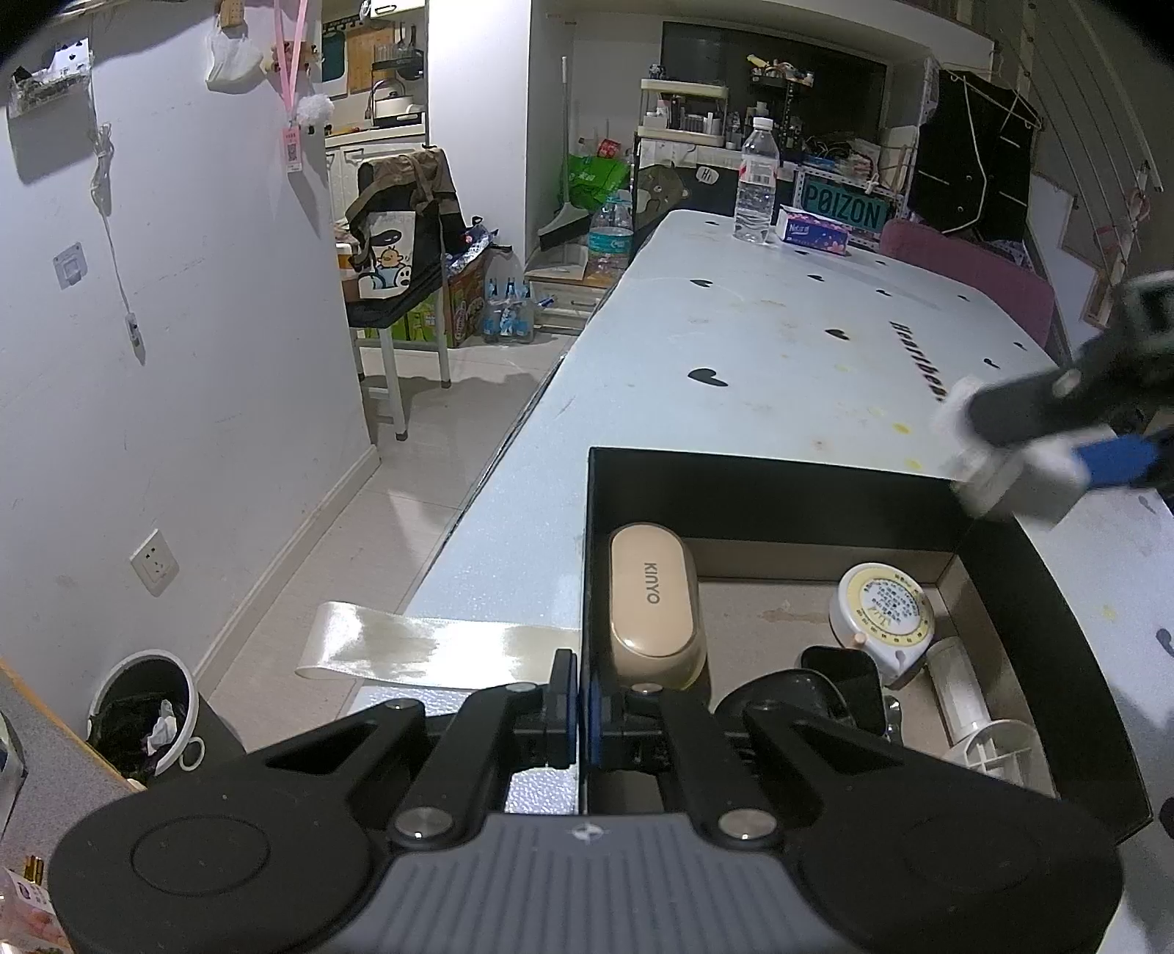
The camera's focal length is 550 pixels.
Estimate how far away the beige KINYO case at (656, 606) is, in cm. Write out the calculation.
Physical span ≈ 3.3 cm
Edges: (609, 609), (700, 605)
Span in pixels = sqrt((700 - 609)^2 + (609 - 605)^2) = 91 px
Distance from the camera = focal length * physical span / span in pixels = 550 * 3.3 / 91 = 19.9 cm
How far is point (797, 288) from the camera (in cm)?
61.0
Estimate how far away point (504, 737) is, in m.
0.09
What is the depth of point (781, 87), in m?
1.34
